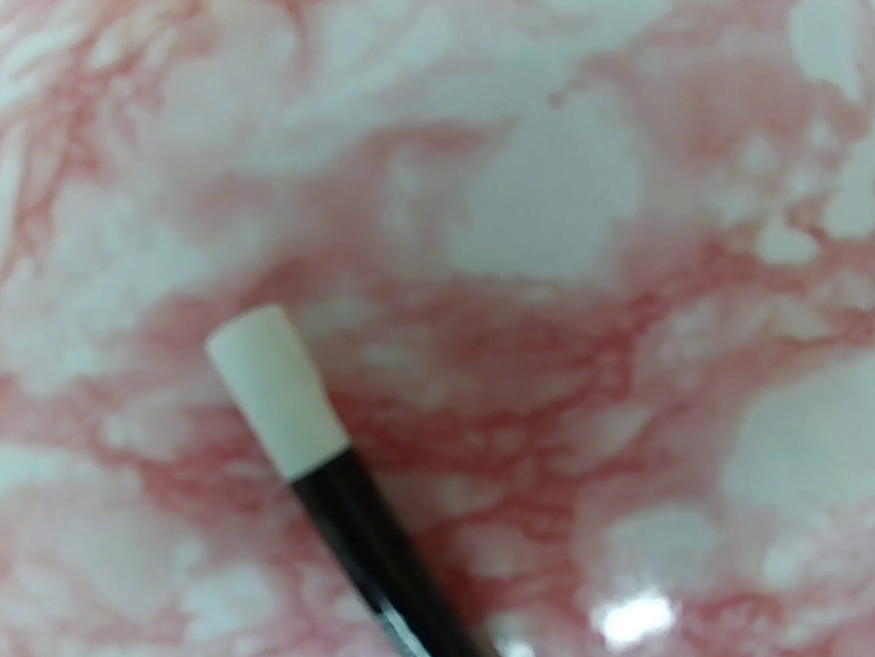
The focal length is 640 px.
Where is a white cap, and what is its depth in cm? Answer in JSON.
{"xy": [261, 358], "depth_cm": 11.8}
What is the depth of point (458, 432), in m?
0.127
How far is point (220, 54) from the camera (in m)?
0.124
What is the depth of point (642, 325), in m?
0.120
